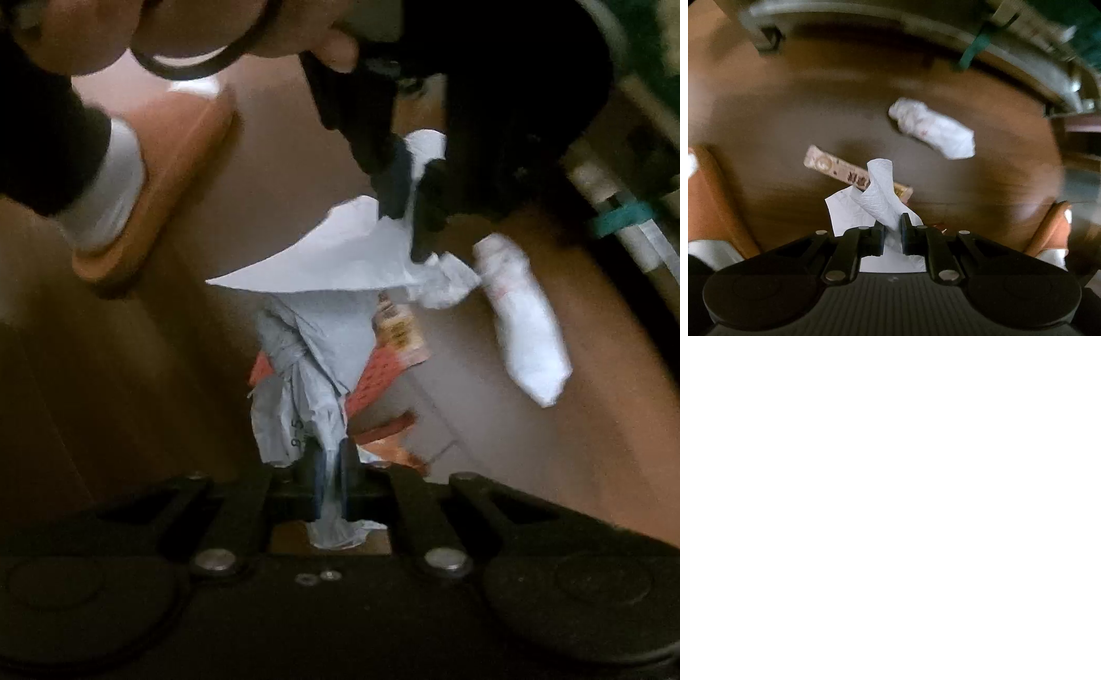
Question: the depth at the green strap @ <975, 49>?
Answer: The green strap @ <975, 49> lies at roughly 0.166 meters from the camera.

Question: Depth of the round wooden table @ <791, 129> from the viewer?
Answer: Seen from the camera, the round wooden table @ <791, 129> lies at a depth of 0.236 meters.

Question: How far is it from the knotted white tissue @ <933, 129> over to the green strap @ <975, 49>?
Answer: The vector from the knotted white tissue @ <933, 129> to the green strap @ <975, 49> has a length of 0.118 meters.

